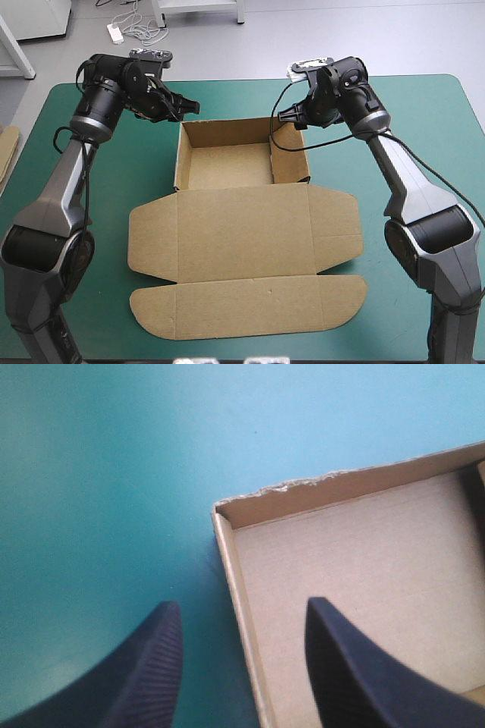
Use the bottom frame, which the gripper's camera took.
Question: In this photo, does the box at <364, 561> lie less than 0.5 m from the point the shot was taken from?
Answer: yes

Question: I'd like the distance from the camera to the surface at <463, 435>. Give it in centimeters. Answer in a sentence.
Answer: The surface at <463, 435> lies at roughly 33.7 cm from the camera.

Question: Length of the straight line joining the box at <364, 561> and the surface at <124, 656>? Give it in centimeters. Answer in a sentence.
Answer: The distance of the box at <364, 561> from the surface at <124, 656> is about 26.7 cm.

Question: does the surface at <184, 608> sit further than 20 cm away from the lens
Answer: yes

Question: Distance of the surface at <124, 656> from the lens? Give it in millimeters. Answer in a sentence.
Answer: From where the picture was taken, the surface at <124, 656> is about 84 mm away.

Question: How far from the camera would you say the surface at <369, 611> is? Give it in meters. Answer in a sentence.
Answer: In this image, the depth of the surface at <369, 611> is roughly 0.311 m.

